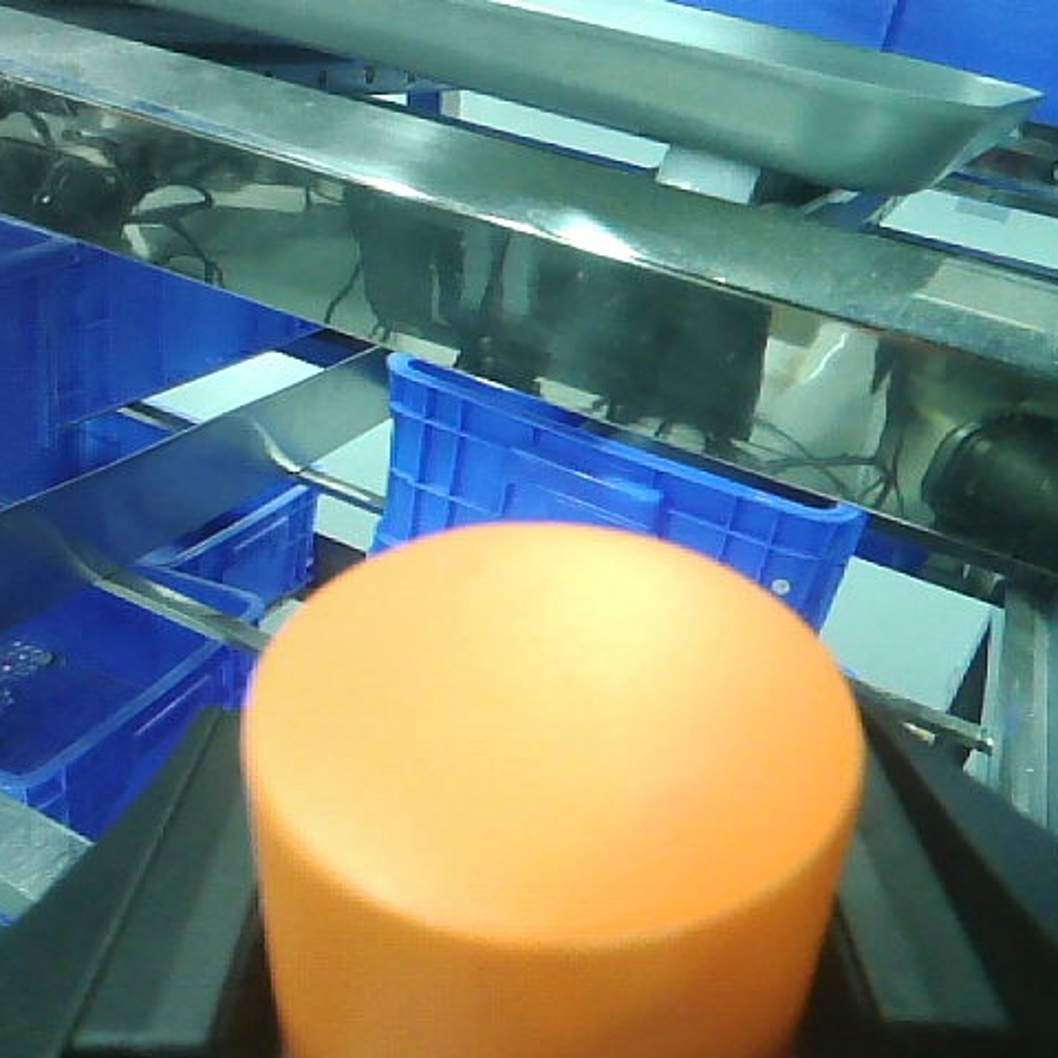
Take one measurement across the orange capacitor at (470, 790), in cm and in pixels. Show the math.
Actual span: about 4.7 cm
Edges: (247, 790), (860, 790)
Apparent span = 860 - 247 = 613 px
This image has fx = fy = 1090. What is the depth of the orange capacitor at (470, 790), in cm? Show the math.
Depth = focal length * actual span / apparent span = 1090 * 4.7 / 613 = 8.4 cm
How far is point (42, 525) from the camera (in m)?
0.742
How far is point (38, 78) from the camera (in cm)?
25.8
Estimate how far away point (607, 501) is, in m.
0.693
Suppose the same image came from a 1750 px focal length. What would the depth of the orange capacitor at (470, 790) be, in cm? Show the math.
Depth = focal length * actual span / apparent span = 1750 * 4.7 / 613 = 13.4 cm
